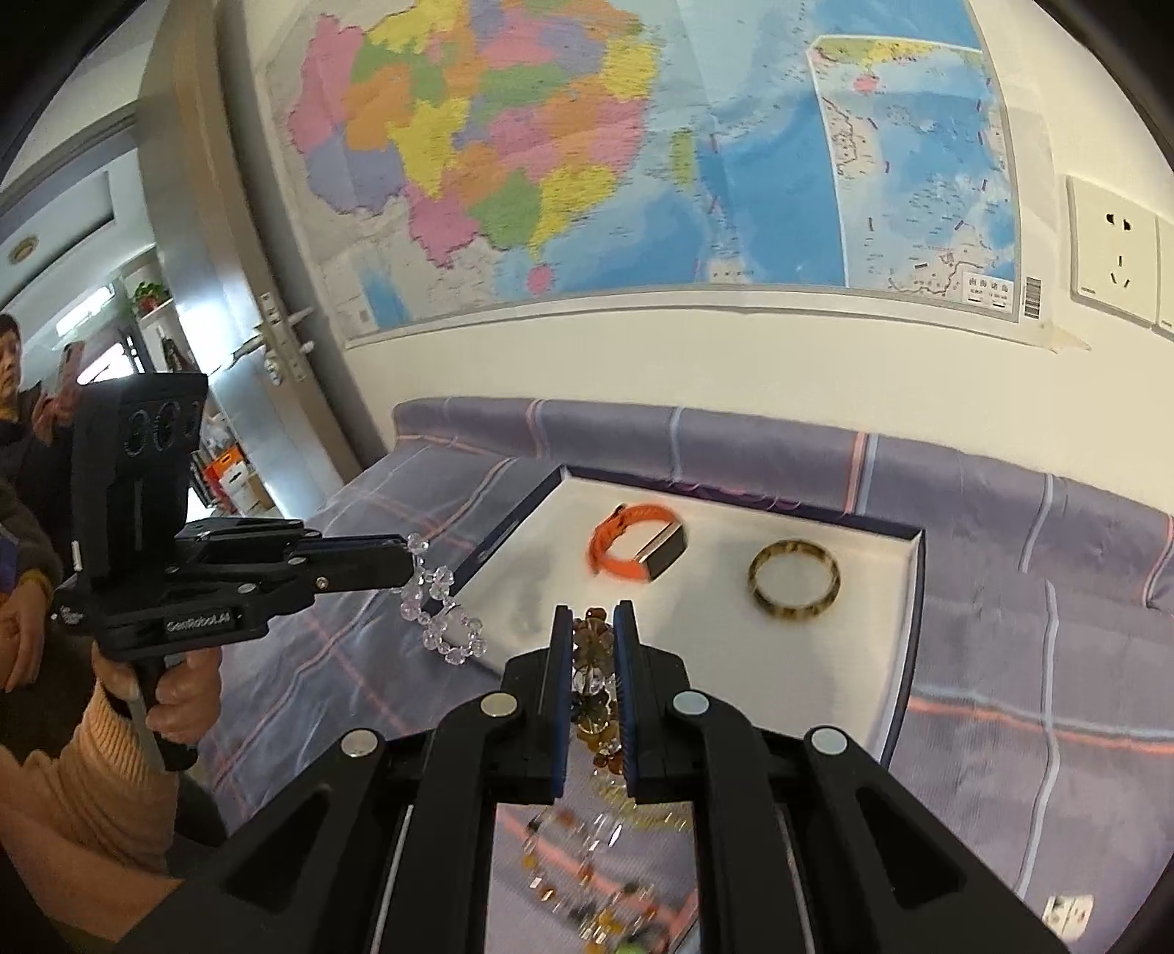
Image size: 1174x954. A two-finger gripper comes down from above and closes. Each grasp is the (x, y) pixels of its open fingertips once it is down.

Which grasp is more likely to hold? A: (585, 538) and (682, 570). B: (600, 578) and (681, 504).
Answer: A

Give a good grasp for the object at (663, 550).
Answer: [[577, 559], [696, 530]]

